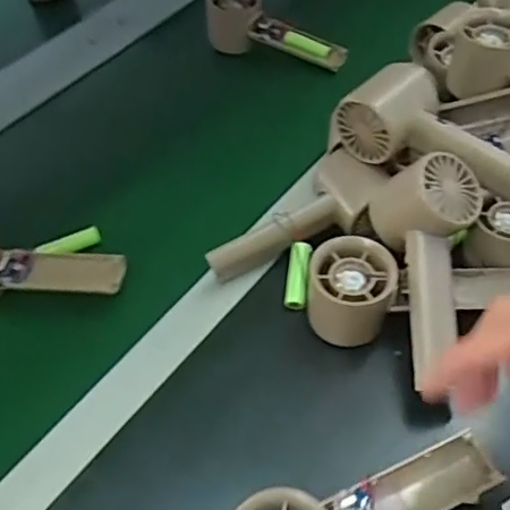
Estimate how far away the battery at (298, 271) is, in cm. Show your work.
Endpoints: (301, 241), (294, 310)
Real size ≈ 5.2 cm
Apparent size = √((301 − 294)² + (310 − 241)²) = 69 px
Focal length ≈ 630 px
Distance = focal length × real size / apparent size = 630 × 5.2 / 69 = 47.5 cm
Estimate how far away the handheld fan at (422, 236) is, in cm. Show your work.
Endpoints: (445, 152), (418, 386)
Real size ≈ 15.9 cm
Apparent size = √((445 − 418)² + (386 − 152)²) = 236 px
Distance = focal length × real size / apparent size = 630 × 15.9 / 236 = 42.4 cm
